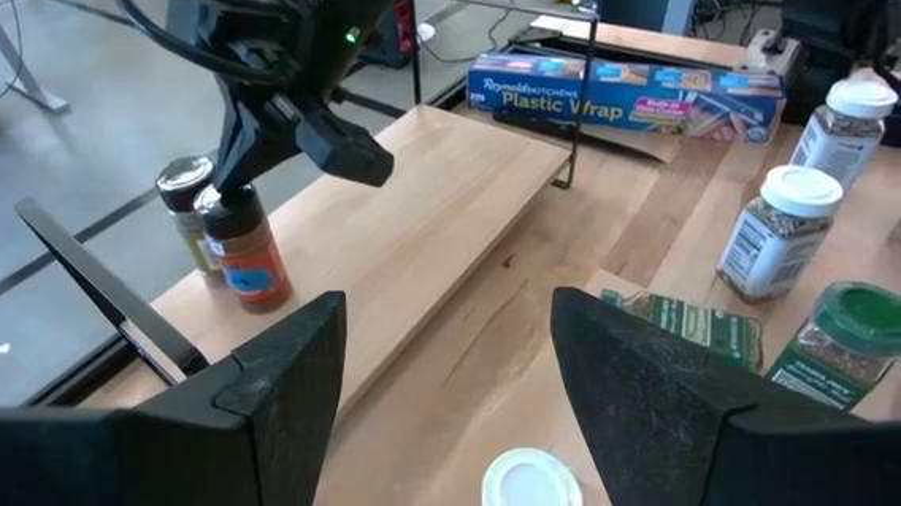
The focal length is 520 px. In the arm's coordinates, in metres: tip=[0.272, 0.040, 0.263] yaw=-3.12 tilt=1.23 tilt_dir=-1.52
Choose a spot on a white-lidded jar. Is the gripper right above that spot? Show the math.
White-lidded jar: pixel (785, 219)
Where the gripper would land: below the image
Error right in the image: about 0.254 m
Error up in the image: about 0.212 m
Image right, in the arm's axes = (cos(yaw), sin(yaw)) = (cos(-3.12), sin(-3.12)) = (-1.000, -0.022)
Image up, in the arm's axes = (-sin(yaw), cos(yaw)) = (0.022, -1.000)
Move = error right * image right + error up * image up = 0.254 * (-1.000, -0.022) + 0.212 * (0.022, -1.000) = (-0.249, -0.218) m
Goal = tip + move = (0.272, 0.040) + (-0.249, -0.218) = (0.023, -0.178) m
Distance to move = sqrt((-0.249)^2 + (-0.218)^2) = 0.331 m
Lined up (within 0.02 m)? 0.331 >= 0.02, so no
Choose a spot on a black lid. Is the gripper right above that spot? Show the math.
Black lid: pixel (183, 180)
Where the gripper would land: below the image
Error right in the image: about -0.177 m
Error up in the image: about 0.233 m
Image right, in the arm's axes = (cos(yaw), sin(yaw)) = (cos(-3.12), sin(-3.12)) = (-1.000, -0.022)
Image up, in the arm's axes = (-sin(yaw), cos(yaw)) = (0.022, -1.000)
Move = error right * image right + error up * image up = -0.177 * (-1.000, -0.022) + 0.233 * (0.022, -1.000) = (0.182, -0.229) m
Goal = tip + move = (0.272, 0.040) + (0.182, -0.229) = (0.454, -0.189) m
Distance to move = sqrt(0.182^2 + (-0.229)^2) = 0.293 m
Lined up (within 0.02 m)? 0.293 >= 0.02, so no
